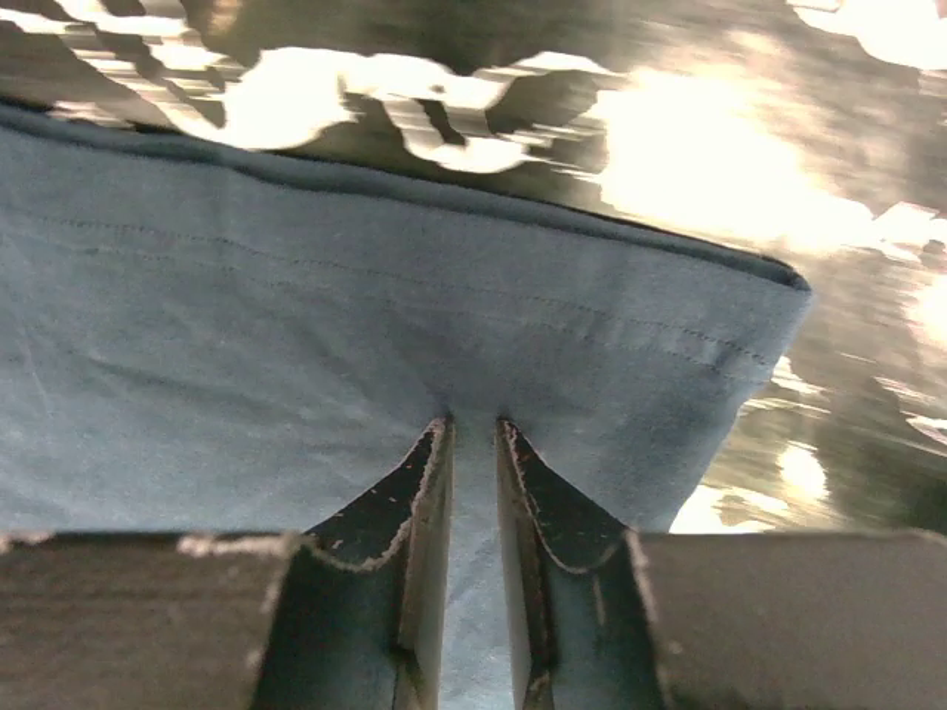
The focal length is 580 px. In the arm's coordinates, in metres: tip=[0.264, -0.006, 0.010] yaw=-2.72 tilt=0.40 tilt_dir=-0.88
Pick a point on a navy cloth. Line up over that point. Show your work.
Navy cloth: at (238, 329)
Where the gripper would land: (473, 432)
Offset right in the image ≈ -0.058 m
Offset up in the image ≈ 0.028 m
Image right, in the arm's axes = (cos(yaw), sin(yaw)) = (cos(-2.72), sin(-2.72)) = (-0.912, -0.409)
Image up, in the arm's axes = (-sin(yaw), cos(yaw)) = (0.409, -0.912)
Move = offset right * image right + offset up * image up = -0.058 * (-0.912, -0.409) + 0.028 * (0.409, -0.912) = (0.064, -0.002) m
New position = tip + move = (0.264, -0.006) + (0.064, -0.002) = (0.328, -0.008) m
Length of the move = sqrt(0.064^2 + (-0.002)^2) = 0.064 m
Already lined up (within 0.02 m)? 0.064 >= 0.02, so no
